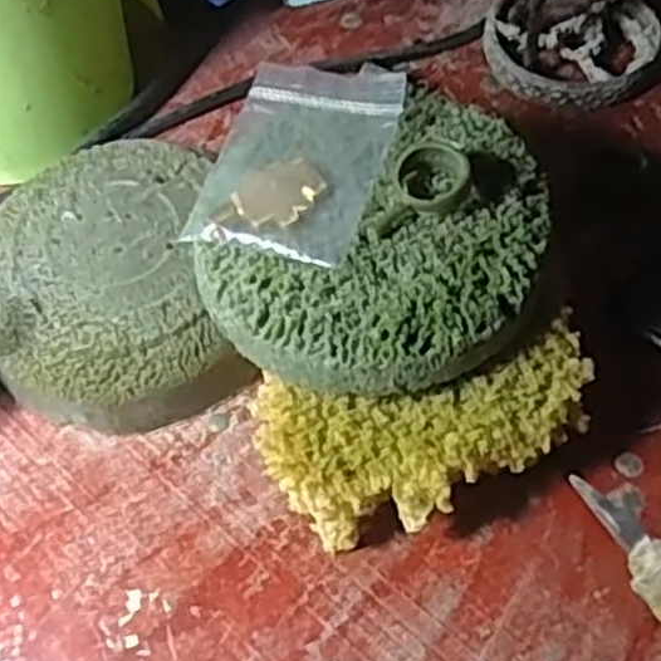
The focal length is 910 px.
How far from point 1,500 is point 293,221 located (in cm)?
13.2

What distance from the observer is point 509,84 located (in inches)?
14.61

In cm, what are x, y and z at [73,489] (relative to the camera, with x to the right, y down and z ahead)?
(-8.3, 5.2, 29.2)

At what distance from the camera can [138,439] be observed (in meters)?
0.30

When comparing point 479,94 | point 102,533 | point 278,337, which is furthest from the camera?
point 479,94

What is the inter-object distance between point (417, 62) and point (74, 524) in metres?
0.23

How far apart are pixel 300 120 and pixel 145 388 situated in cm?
9.8

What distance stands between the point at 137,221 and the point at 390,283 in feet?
0.32

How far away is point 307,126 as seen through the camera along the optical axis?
28.8 cm

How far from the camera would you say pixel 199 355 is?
287 millimetres

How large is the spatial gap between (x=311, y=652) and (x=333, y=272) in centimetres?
11.0

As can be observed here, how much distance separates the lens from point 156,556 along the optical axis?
0.916ft

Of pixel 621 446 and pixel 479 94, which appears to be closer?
pixel 621 446

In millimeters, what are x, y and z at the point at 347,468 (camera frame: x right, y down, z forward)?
(5, 39, 261)

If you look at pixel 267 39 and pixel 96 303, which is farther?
pixel 267 39

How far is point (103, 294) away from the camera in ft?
0.95

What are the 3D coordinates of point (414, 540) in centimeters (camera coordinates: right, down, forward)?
(2.5, 6.4, 27.8)

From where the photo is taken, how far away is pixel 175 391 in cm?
28.9

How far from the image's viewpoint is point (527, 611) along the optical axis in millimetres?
266

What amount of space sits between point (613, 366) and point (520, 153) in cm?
7.8

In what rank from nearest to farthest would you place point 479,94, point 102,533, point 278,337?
point 278,337 < point 102,533 < point 479,94

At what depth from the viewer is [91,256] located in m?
0.30

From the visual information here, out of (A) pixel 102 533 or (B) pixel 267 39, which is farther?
(B) pixel 267 39
